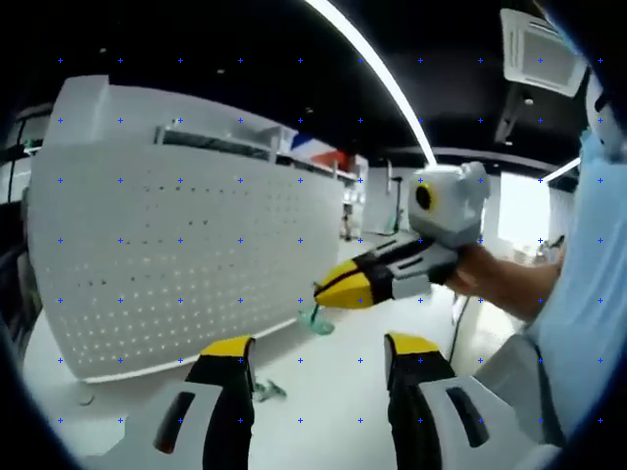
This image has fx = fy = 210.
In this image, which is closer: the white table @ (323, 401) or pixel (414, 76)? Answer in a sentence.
For the white table @ (323, 401) versus pixel (414, 76), closer to the camera is the white table @ (323, 401).

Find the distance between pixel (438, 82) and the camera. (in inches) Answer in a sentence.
Pixel (438, 82) has a depth from the camera of 73.1 inches.

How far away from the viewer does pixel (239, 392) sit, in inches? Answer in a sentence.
From where the picture was taken, pixel (239, 392) is about 2.5 inches away.

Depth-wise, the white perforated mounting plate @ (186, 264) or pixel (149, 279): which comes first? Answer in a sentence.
Between the white perforated mounting plate @ (186, 264) and pixel (149, 279), the one closer to the camera is pixel (149, 279).

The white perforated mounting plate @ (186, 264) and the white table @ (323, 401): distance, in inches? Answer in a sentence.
The distance separating the white perforated mounting plate @ (186, 264) and the white table @ (323, 401) is roughly 12.0 inches.

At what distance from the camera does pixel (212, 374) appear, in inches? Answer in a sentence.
Relative to the camera, pixel (212, 374) sits at a depth of 2.6 inches.

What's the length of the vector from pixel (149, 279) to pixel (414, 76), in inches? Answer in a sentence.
Measured in 3D, the distance from pixel (149, 279) to pixel (414, 76) is 125.5 inches.

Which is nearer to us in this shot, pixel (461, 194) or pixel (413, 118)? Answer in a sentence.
Checking pixel (461, 194) against pixel (413, 118), the one with less depth is pixel (461, 194).

